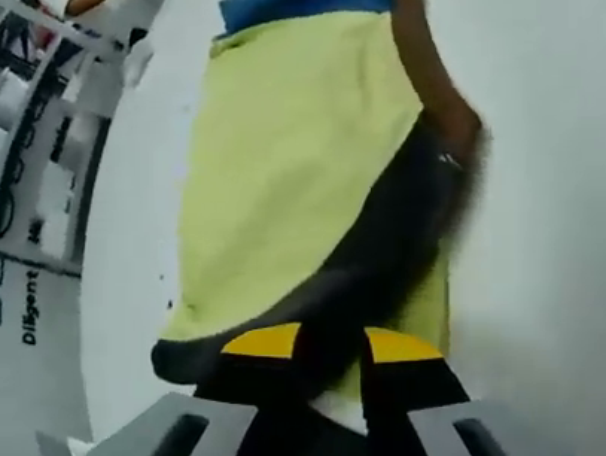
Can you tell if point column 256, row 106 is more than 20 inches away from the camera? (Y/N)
N

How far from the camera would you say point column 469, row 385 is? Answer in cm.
10.8 centimeters

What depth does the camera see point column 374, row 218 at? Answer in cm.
14.3 centimeters

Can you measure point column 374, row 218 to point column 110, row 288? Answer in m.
0.472 meters

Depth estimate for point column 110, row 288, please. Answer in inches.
17.5 inches

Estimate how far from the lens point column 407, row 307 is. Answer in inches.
5.1 inches

